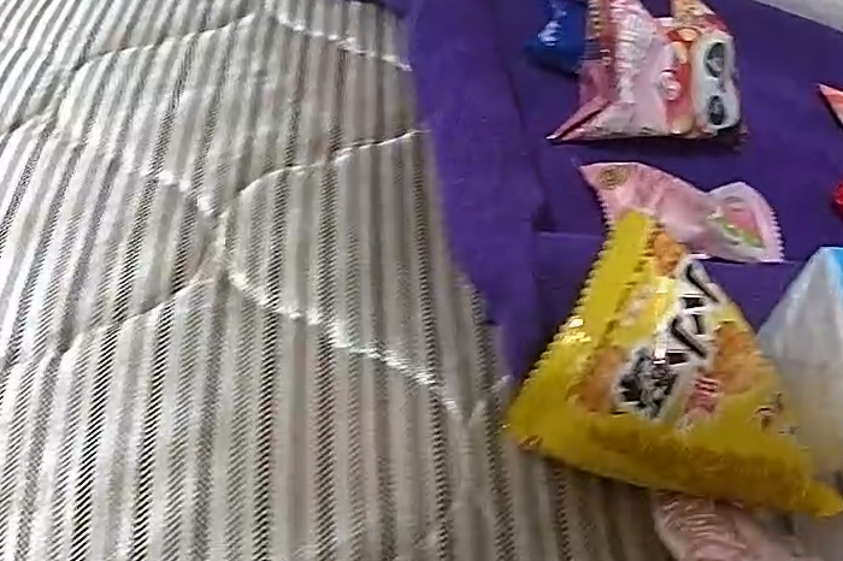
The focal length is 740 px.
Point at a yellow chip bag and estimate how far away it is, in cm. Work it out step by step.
Location: (656, 384)
Endpoints: (567, 321), (809, 460)
Span in the image = √((809 - 567)² + (460 - 321)²) = 279 px
True span ≈ 7.2 cm
Depth = focal length · true span / span in the image = 740 · 7.2 / 279 = 19.1 cm
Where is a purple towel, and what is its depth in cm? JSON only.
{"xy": [523, 211], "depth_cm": 19.5}
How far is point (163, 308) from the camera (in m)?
0.202
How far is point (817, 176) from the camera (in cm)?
31.5
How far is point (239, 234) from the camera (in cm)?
22.4
